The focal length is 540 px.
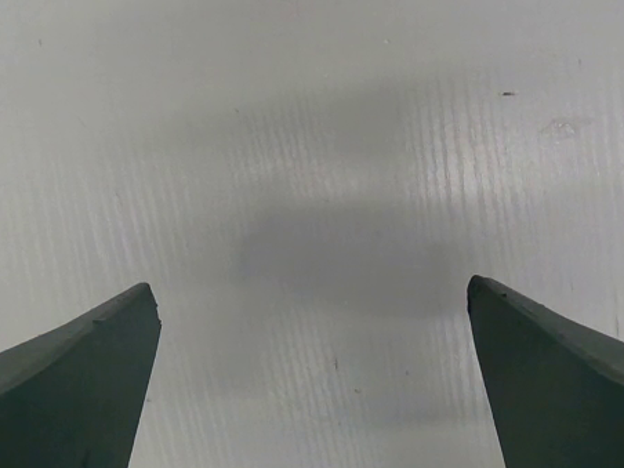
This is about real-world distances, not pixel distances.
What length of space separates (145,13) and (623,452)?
205mm

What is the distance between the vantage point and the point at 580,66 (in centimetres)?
19.1

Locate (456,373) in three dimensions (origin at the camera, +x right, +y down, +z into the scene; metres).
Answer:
(0.055, 0.053, 0.207)

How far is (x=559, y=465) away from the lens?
95mm

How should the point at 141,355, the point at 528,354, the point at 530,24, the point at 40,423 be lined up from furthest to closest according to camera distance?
the point at 530,24
the point at 141,355
the point at 528,354
the point at 40,423

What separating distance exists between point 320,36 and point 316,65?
0.035ft

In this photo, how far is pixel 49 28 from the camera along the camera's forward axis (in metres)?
0.210

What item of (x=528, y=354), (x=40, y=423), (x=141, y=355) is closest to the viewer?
(x=40, y=423)

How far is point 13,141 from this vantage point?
217 mm

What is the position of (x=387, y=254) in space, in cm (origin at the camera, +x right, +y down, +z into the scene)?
(2.8, 0.8, 20.5)

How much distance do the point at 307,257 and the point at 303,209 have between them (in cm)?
1.9

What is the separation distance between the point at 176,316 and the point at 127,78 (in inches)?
3.77

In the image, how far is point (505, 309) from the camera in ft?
0.396

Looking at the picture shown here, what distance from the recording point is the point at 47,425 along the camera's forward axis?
0.292ft

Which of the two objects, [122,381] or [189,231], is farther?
[189,231]

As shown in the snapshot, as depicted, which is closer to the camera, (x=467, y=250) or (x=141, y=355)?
(x=141, y=355)

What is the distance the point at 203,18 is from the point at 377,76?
0.070m

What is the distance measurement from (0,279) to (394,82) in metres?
0.179

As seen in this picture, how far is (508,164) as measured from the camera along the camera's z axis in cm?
19.7

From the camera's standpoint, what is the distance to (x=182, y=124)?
0.208 m

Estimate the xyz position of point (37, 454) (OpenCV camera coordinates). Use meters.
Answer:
(-0.044, 0.035, 0.086)

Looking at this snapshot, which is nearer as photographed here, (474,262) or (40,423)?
(40,423)

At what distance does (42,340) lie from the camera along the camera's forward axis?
4.05 inches
